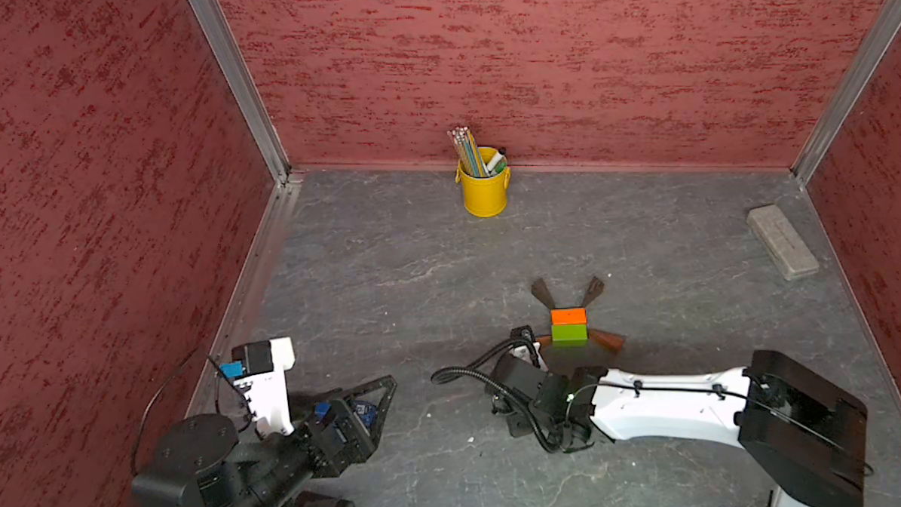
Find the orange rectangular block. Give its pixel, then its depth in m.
(559, 316), 0.972 m
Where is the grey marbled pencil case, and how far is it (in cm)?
(776, 234), 108.6 cm
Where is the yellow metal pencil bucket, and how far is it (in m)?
(485, 197), 1.119 m
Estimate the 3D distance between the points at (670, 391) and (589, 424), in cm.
10.7
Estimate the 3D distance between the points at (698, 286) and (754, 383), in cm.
56.3
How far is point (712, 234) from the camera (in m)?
1.131
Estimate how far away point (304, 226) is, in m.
1.135
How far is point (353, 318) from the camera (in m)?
0.998
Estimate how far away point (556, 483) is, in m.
0.823
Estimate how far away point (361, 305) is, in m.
1.014
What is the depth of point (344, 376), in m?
0.928
